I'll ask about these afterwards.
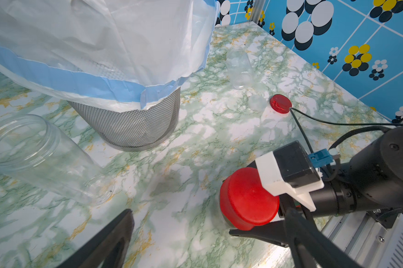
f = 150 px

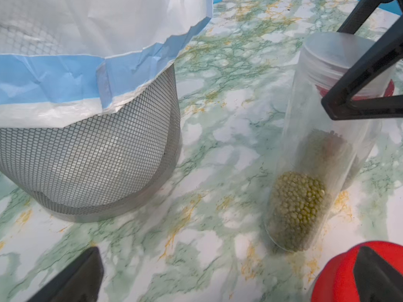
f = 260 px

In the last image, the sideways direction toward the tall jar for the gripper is right.
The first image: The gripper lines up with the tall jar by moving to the left.
